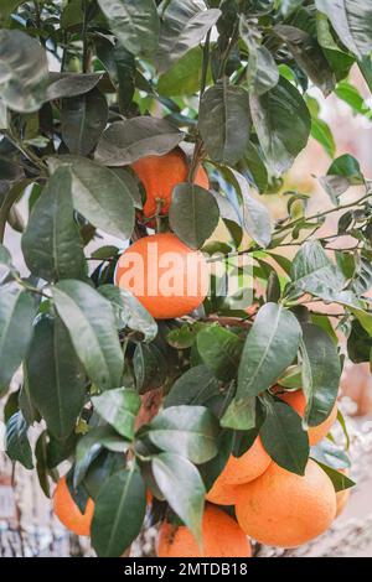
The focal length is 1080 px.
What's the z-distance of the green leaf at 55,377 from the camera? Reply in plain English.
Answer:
The depth is 76.9 cm.
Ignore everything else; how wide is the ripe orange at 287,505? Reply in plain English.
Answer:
About 8.2 cm, judging by the image.
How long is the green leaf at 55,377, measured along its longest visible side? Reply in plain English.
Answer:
It measures roughly 8.8 cm.
